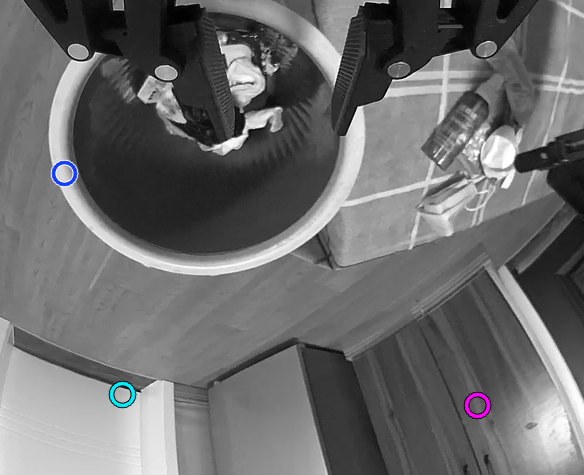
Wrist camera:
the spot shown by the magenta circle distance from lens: 0.676 meters.
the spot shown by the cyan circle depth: 1.169 meters.
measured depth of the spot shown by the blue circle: 0.191 meters.
